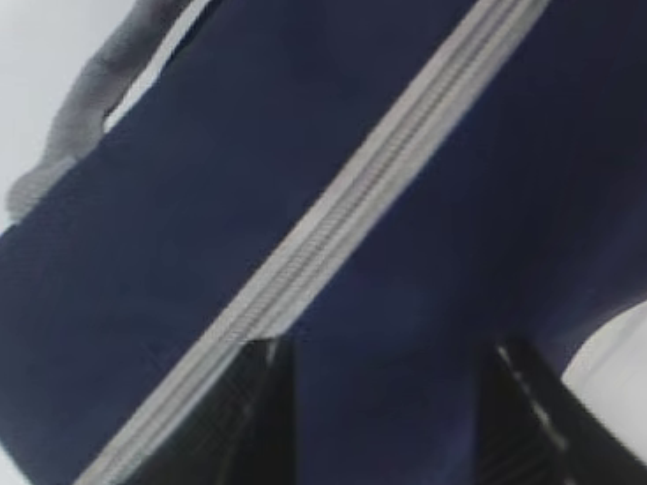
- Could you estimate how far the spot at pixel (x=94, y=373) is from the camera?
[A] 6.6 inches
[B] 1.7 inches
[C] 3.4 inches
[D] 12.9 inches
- A
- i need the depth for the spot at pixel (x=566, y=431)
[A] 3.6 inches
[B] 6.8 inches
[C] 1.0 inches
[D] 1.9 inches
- A
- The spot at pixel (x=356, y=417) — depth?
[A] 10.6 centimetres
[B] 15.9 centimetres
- B
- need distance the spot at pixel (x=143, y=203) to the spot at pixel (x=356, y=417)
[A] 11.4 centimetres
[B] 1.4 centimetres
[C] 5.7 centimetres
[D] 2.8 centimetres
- C
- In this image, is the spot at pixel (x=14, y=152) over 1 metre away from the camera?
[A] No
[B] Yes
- A
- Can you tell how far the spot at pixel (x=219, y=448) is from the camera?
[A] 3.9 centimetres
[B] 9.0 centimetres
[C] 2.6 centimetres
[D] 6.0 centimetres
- B
